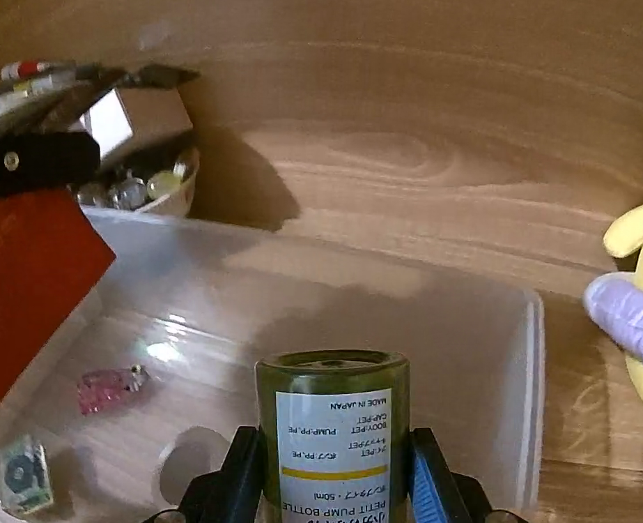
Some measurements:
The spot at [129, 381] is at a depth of 19.8 cm.
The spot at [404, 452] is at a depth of 9.9 cm.
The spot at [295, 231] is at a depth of 32.6 cm.
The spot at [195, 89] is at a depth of 28.5 cm.
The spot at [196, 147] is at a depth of 29.4 cm.
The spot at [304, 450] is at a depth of 9.2 cm.
